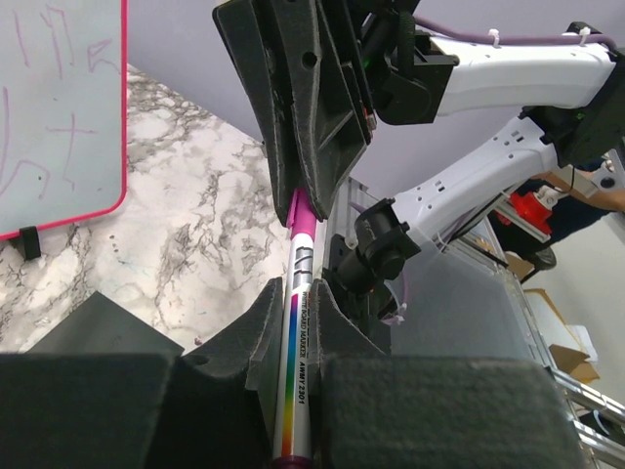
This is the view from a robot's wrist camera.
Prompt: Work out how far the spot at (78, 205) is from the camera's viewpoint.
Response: ~39.2 centimetres

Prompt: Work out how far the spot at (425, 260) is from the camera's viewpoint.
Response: ~81.6 centimetres

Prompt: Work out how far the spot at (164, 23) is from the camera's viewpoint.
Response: ~65.9 centimetres

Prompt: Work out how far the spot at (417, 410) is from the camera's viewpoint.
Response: ~3.3 centimetres

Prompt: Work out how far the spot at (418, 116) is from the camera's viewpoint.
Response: ~32.8 centimetres

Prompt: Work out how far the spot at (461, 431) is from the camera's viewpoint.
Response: ~3.2 centimetres

